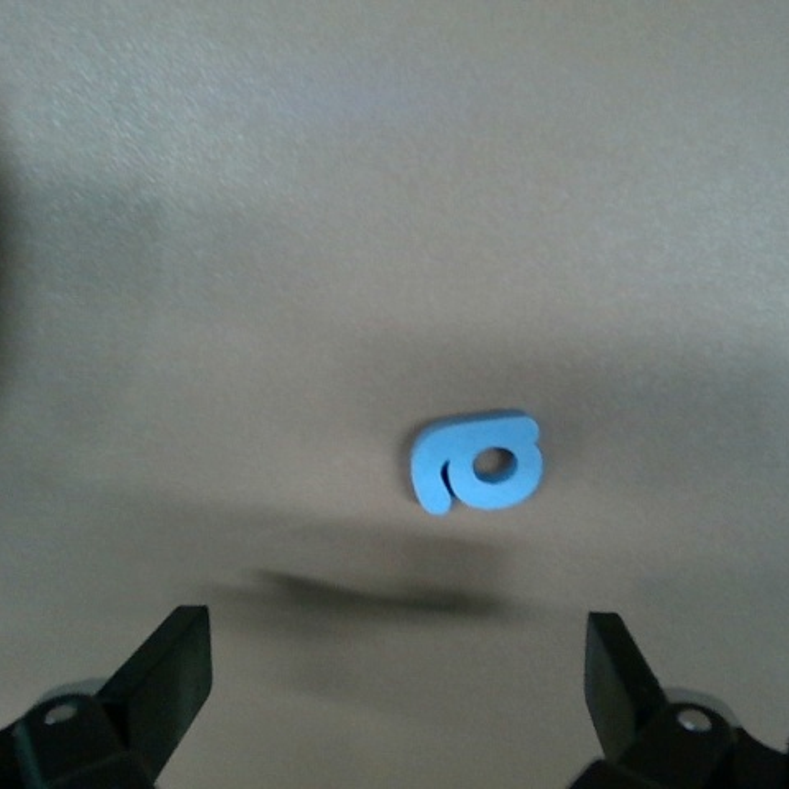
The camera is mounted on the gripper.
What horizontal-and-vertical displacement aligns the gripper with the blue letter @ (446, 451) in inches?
right: 0.5, up: 2.0
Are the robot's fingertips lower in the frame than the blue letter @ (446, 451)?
yes
